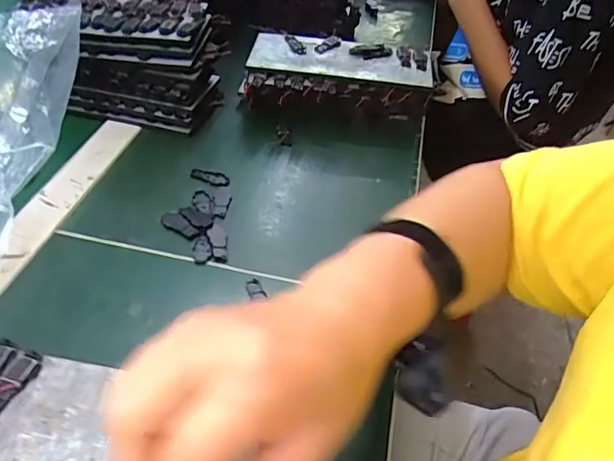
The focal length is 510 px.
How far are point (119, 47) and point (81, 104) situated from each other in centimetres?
8.6

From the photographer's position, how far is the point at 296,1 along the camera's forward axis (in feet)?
2.21

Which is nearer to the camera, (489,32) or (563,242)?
(563,242)

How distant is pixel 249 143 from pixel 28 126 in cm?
20.8

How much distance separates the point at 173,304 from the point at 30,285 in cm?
11.8

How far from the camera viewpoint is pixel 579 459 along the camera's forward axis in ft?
0.78

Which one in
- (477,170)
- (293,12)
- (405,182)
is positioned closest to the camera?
(477,170)

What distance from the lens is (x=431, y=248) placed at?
278mm

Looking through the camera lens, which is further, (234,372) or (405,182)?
(405,182)

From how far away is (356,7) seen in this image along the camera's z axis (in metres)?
0.74

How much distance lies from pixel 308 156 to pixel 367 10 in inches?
14.45

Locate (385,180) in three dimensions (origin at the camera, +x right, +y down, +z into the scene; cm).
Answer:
(7.8, -4.9, 50.8)

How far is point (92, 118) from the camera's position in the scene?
1.858 feet

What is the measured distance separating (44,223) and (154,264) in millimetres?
110

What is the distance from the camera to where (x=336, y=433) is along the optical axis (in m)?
0.19

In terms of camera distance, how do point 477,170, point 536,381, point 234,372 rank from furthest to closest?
1. point 536,381
2. point 477,170
3. point 234,372

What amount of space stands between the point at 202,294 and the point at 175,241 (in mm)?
63

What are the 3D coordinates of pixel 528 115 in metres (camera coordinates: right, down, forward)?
(0.324, -0.168, 0.751)

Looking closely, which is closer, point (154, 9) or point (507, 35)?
point (154, 9)

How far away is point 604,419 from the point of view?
234 millimetres

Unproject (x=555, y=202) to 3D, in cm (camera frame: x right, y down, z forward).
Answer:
(14.5, -1.6, 29.9)

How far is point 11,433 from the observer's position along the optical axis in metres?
0.26

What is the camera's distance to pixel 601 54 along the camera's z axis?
706 millimetres
